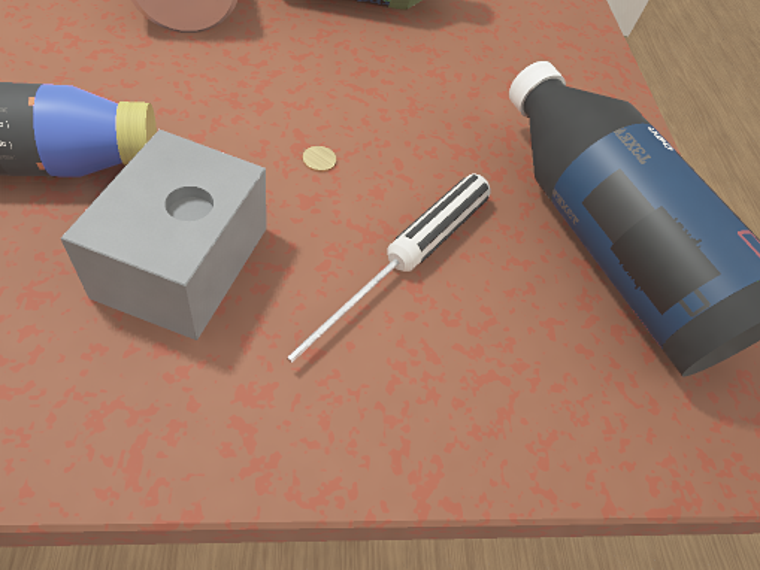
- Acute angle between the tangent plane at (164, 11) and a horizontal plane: 90°
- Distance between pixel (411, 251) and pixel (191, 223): 101 millimetres
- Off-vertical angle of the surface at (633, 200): 43°
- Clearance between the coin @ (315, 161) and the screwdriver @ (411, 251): 59 millimetres
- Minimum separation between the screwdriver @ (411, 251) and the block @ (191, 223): 40 millimetres
